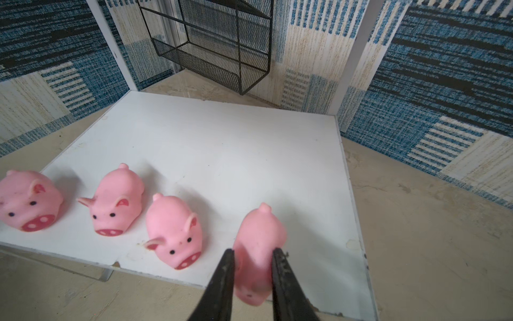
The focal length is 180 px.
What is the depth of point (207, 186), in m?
0.17
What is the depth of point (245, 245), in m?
0.10
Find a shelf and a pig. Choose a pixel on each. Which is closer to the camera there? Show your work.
Shelf: at (222, 144), depth ≈ 19.8 cm
Pig: at (258, 244), depth ≈ 9.2 cm
Compare the depths: 9.2 < 19.8
Closer to the camera: pig
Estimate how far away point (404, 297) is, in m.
0.25
